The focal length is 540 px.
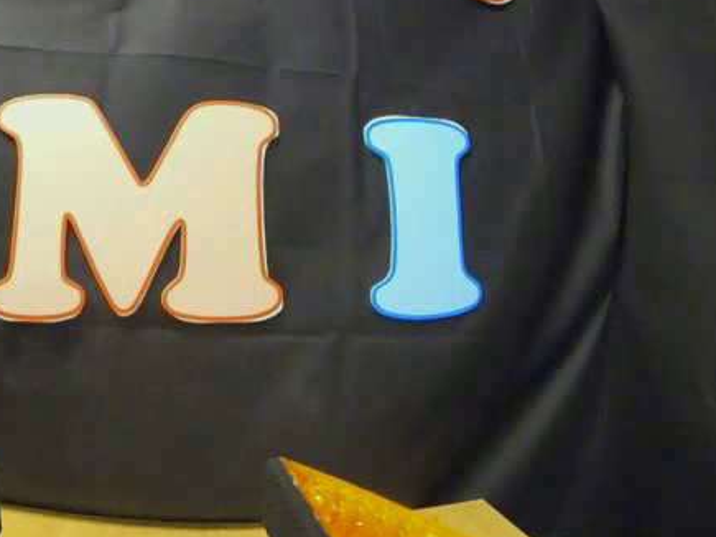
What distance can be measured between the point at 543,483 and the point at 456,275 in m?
0.551

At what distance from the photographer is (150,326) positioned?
593 mm

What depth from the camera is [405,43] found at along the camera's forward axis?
0.752 m

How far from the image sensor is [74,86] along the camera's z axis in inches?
21.24

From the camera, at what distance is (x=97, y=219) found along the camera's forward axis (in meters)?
0.559

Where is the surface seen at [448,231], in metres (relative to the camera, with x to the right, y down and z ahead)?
(0.134, -0.057, 0.760)

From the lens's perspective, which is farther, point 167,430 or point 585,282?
point 585,282

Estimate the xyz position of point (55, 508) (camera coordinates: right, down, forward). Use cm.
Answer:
(-37.1, 38.7, 56.7)

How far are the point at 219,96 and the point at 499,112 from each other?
1.480 ft

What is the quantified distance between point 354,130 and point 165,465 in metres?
0.565

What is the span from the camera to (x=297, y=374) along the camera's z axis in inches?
26.45

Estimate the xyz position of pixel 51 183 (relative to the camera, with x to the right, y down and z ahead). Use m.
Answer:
(-0.351, -0.114, 0.530)

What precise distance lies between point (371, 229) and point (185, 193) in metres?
0.254

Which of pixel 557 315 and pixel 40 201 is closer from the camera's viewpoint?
pixel 40 201

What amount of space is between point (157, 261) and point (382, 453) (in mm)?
449

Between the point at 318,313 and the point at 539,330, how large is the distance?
41.0 centimetres

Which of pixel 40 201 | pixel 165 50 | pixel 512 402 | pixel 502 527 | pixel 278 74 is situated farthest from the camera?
pixel 512 402

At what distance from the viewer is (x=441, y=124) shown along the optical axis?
763mm

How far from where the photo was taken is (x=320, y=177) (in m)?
0.688

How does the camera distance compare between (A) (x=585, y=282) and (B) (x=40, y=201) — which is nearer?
(B) (x=40, y=201)

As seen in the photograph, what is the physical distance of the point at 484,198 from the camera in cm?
78.9

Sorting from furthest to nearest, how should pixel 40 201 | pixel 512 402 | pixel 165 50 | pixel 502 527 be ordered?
pixel 512 402 → pixel 502 527 → pixel 165 50 → pixel 40 201

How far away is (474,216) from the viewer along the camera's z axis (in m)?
0.781
